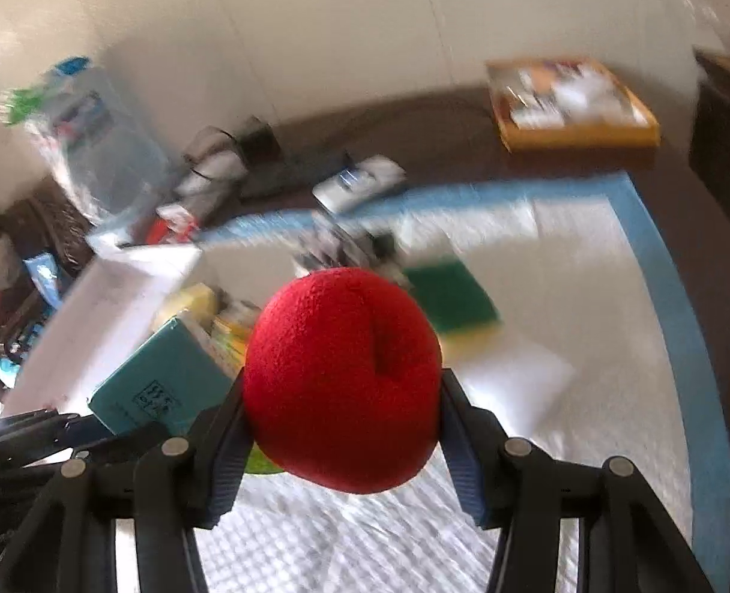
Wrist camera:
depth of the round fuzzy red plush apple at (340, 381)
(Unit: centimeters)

9.6

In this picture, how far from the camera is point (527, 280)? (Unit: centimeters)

26.2

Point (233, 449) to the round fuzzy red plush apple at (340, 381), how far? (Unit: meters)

0.034

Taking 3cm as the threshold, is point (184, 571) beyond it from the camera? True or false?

true

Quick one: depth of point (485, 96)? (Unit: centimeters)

51.6

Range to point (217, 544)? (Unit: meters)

0.187

